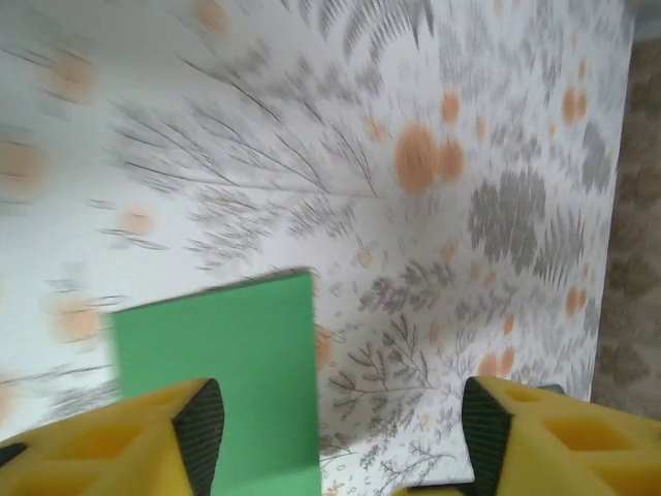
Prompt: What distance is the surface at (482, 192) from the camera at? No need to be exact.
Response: 33 cm.

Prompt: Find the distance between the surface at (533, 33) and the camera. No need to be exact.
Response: 37 cm.

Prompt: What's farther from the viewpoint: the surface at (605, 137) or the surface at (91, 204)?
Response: The surface at (605, 137).

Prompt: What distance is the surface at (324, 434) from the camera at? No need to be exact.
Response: 24 cm.

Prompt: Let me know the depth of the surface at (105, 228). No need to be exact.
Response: 15 cm.

